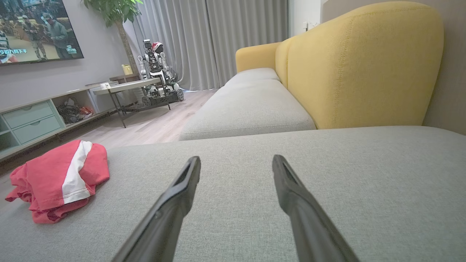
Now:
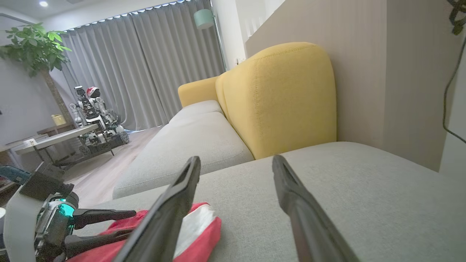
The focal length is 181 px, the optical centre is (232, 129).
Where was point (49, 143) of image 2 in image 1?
[120, 89]
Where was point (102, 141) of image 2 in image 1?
[161, 95]
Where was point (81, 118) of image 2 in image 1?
[145, 71]
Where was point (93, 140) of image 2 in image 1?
[153, 93]
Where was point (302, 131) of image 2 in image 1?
[386, 108]
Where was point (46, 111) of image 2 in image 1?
[117, 60]
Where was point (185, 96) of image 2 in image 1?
[242, 61]
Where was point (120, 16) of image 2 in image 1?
out of view
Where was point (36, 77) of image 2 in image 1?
[111, 27]
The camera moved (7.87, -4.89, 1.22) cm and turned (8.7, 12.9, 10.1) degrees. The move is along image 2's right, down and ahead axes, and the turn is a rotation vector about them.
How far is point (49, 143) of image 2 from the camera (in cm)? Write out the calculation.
Same point in image 1: (120, 89)
Lens distortion: too large to triangulate
Estimated depth ≈ 161.4 cm
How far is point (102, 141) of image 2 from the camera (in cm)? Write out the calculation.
Same point in image 1: (161, 95)
Lens distortion: small
With the camera's turn undone = (161, 95) rotated by (-8.7, -12.9, -10.1) degrees = (107, 139)
Shift in x = 107 − 102 = 5 px, too small to triangulate
Estimated depth ≈ 240.4 cm
